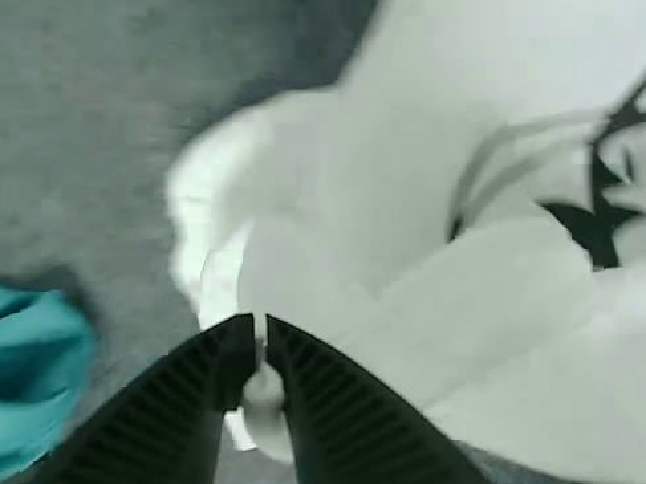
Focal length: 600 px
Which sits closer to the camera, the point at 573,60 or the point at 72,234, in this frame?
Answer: the point at 573,60
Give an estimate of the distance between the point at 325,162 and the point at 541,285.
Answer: approximately 86 millimeters
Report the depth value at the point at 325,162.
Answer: approximately 217 millimeters
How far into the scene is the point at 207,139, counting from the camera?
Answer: approximately 235 millimeters
